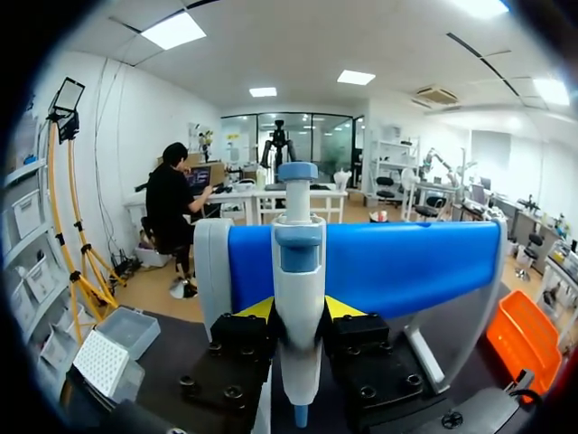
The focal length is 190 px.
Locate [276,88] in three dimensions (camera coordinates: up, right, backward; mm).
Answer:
(3119, -483, -3494)

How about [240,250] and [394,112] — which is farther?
[394,112]

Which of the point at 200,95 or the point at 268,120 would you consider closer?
the point at 200,95

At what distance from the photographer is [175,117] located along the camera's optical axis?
8.379 ft

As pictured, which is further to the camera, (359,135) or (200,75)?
(359,135)

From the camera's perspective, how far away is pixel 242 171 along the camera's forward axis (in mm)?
3589

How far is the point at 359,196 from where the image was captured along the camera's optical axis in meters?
3.85

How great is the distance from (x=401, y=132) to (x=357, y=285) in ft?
15.88

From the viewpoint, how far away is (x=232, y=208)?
3229 mm

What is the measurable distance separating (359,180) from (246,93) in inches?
152.88

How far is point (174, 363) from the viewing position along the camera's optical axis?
22.2 cm

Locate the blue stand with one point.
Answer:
(406, 262)

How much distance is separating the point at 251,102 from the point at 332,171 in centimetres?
317.6

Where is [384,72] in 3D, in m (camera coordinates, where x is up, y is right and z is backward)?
(2.569, 1.438, -2.189)

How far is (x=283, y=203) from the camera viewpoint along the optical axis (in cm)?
308.4

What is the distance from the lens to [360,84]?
2.95 m

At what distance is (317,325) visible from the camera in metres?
0.09

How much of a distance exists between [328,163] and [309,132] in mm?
1092
